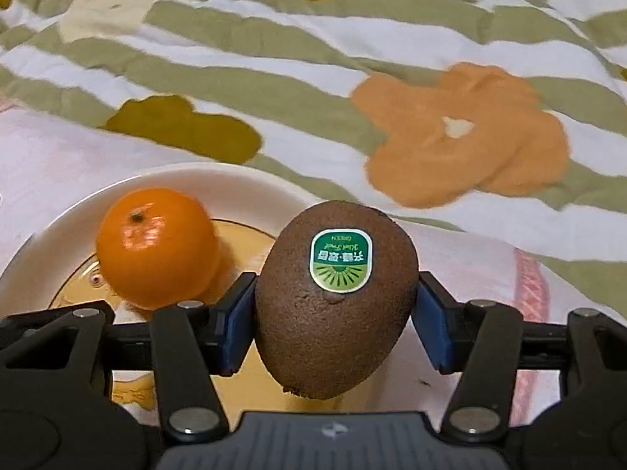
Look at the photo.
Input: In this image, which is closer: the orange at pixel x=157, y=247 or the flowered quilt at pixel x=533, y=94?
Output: The orange
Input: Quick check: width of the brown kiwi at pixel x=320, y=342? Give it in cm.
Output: 4.1 cm
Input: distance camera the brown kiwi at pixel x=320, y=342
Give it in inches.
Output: 4.5 in
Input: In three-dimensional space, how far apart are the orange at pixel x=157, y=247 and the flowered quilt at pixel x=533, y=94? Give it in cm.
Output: 53.1 cm
